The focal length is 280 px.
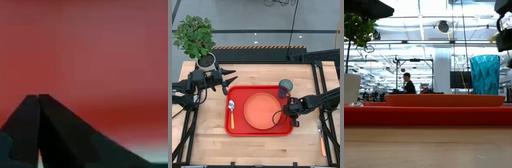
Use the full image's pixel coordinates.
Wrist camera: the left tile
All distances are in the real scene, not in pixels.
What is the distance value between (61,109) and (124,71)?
0.065 m

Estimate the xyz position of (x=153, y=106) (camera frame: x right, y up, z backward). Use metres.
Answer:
(0.034, -0.011, -0.156)

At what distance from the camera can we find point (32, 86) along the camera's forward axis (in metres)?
0.140

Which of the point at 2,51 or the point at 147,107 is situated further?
the point at 147,107

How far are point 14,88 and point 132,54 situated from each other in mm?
61

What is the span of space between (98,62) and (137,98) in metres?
0.027

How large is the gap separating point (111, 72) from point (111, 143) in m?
0.079

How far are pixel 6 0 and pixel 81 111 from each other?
2.66 inches

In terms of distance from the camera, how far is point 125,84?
150 mm

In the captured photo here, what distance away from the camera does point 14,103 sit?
139 mm

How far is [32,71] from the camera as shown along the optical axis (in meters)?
0.138

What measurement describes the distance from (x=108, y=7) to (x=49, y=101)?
66mm

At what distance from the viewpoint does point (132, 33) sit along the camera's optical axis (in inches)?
5.77

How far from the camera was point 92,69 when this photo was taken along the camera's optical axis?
14.5 centimetres

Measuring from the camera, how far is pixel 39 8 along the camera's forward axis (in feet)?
0.438

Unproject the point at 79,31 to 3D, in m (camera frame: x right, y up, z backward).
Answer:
(-0.003, 0.026, -0.140)

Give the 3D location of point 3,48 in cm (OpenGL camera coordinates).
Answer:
(-3.9, 1.7, -13.3)

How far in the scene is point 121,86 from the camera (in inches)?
5.91

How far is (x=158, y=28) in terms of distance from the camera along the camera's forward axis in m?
0.149
